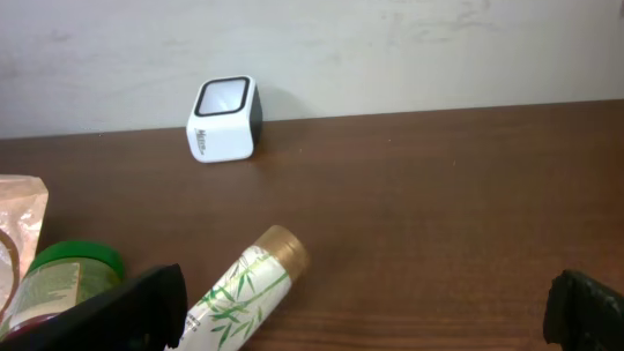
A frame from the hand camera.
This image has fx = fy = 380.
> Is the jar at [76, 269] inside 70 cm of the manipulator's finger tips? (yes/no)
yes
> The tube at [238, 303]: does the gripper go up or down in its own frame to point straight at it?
To aim directly at the tube at [238, 303], the end effector must shift, in its own frame, down.
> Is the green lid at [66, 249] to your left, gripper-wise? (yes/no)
yes
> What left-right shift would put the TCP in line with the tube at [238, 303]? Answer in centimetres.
It comes to 8.7 cm to the left.
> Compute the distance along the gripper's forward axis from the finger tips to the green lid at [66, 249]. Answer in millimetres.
Approximately 161 mm.
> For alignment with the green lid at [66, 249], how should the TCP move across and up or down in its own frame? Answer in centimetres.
The gripper should go 23.2 cm to the left and 12.0 cm down.
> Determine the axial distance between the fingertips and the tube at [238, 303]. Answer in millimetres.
Approximately 126 mm.
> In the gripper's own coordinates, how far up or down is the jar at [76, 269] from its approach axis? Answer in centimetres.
In the tool frame, the vertical correction needed to align with the jar at [76, 269] is 12.3 cm down.
